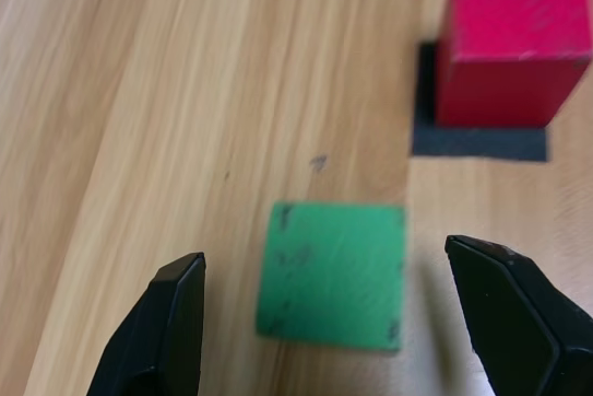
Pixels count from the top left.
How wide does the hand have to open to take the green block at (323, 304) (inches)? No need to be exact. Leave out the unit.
2
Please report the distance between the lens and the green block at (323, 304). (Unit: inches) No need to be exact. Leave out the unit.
6
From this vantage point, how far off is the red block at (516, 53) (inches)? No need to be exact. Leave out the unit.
5
